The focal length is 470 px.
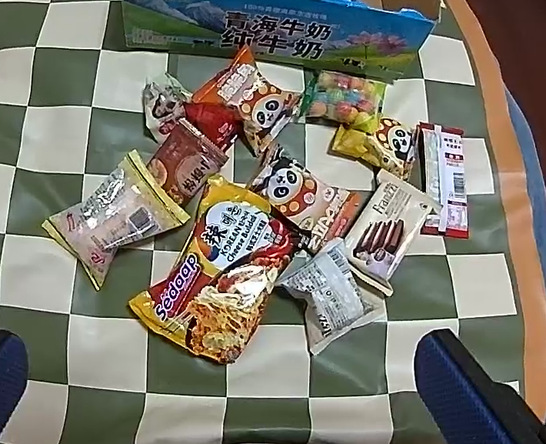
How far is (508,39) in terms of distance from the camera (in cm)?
158.6

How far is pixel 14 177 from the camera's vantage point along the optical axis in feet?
1.238

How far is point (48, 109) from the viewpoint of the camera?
39.3 cm

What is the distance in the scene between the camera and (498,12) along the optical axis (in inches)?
64.54

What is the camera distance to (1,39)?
0.397m

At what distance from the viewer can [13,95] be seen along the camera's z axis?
0.391m

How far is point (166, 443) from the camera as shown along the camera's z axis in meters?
0.349

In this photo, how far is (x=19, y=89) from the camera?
392mm

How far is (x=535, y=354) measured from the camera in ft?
1.358
